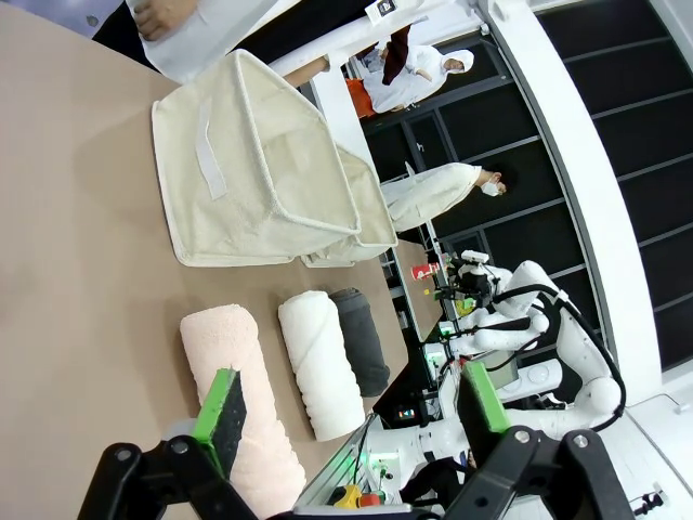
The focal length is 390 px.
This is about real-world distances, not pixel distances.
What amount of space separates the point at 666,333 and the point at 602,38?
10.952 feet

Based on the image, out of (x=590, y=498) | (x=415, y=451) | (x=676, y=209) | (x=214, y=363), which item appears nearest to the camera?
(x=590, y=498)

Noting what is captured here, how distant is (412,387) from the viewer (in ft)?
6.684

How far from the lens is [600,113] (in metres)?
3.300

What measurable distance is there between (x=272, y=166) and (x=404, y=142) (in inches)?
142.86

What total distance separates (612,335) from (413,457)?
11.997 feet

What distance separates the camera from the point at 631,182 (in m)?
3.281

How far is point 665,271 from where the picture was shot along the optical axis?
3241 mm

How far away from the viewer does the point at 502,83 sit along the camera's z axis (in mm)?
3675

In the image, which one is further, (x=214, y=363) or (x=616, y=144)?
(x=616, y=144)

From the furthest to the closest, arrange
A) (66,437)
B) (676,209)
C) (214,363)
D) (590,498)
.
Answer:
(676,209) → (214,363) → (66,437) → (590,498)

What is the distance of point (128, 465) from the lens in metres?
0.083

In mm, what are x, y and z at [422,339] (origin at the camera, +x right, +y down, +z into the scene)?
(408, 391, 2063)

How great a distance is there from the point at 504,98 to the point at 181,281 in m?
4.215

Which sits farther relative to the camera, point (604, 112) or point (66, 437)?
point (604, 112)

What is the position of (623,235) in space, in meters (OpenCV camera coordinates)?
(2.870, -0.323, 3.369)

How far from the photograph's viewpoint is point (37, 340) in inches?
8.68

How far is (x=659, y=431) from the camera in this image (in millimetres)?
2575

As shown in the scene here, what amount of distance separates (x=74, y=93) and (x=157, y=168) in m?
0.135

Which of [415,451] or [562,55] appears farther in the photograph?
[562,55]

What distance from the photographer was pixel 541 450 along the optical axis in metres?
0.095

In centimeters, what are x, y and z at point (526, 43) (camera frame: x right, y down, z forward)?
(195.0, -241.4, 346.6)

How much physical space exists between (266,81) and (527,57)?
13.606 feet
